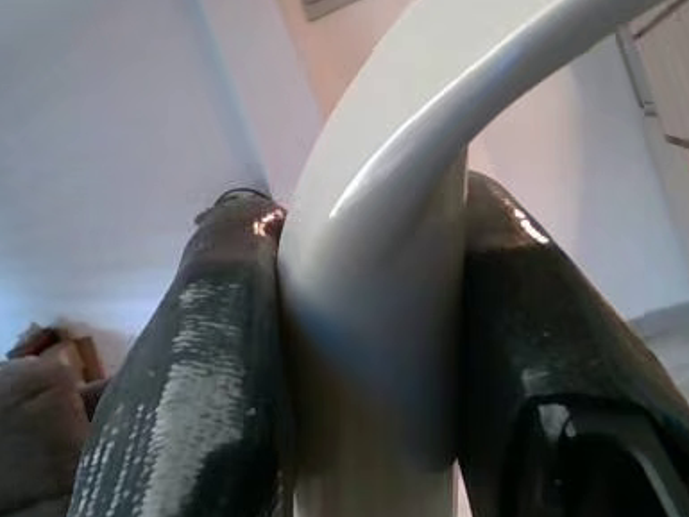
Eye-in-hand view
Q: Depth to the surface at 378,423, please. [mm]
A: 75 mm.
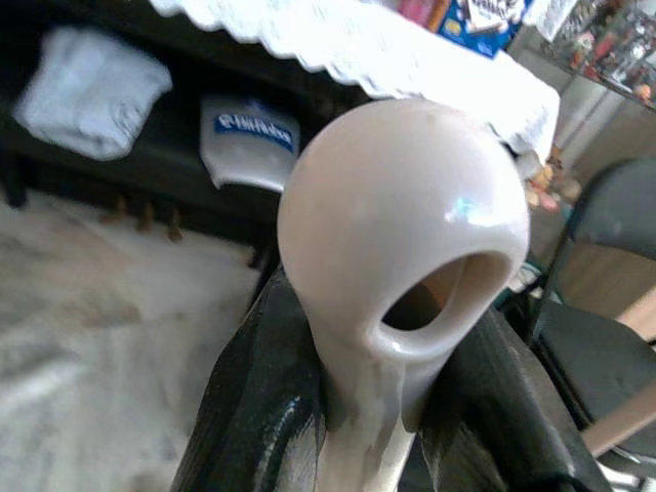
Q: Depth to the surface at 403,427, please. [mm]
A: 73 mm.
